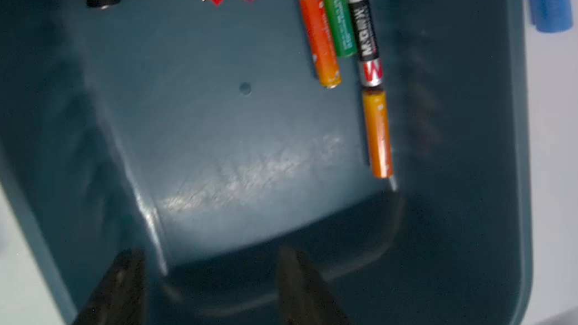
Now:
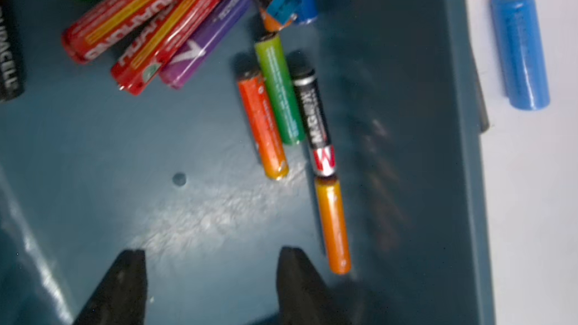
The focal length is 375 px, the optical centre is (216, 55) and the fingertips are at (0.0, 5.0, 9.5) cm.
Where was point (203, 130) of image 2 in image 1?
[268, 41]
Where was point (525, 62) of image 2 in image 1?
out of view
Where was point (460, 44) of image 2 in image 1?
out of view
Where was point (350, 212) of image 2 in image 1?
[394, 122]
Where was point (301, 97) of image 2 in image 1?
[355, 13]
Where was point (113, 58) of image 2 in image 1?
out of view
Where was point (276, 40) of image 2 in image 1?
out of view
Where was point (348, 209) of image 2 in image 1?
[392, 119]
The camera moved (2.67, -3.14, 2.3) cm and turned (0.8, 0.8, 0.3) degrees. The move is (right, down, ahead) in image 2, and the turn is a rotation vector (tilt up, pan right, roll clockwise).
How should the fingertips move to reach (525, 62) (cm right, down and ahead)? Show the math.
In image 1: out of view, so can't triangulate
Estimated depth ~ 16.0 cm
Right of the camera = (x - centre x) * depth / focal length = (525 - 216) * 16.0 / 375 = 13.2 cm
Down from the camera = (y - centre y) * depth / focal length = (62 - 55) * 16.0 / 375 = 0.3 cm
Offset = (right, down, depth) - fingertips = (13.2, 0.3, 16.0) - (0.0, 5.0, 9.5) = (13.2, -4.7, 6.5) cm
If I closed now, would that point be between the fingertips? no
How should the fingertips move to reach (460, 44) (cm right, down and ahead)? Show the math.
In image 1: out of view, so can't triangulate
Estimated depth ~ 9.5 cm
Right of the camera = (x - centre x) * depth / focal length = (460 - 216) * 9.5 / 375 = 6.2 cm
Down from the camera = (y - centre y) * depth / focal length = (44 - 55) * 9.5 / 375 = -0.3 cm
Offset = (right, down, depth) - fingertips = (6.2, -0.3, 9.5) - (0.0, 5.0, 9.5) = (6.2, -5.3, 0.0) cm
If I closed now, would that point be between the fingertips? no
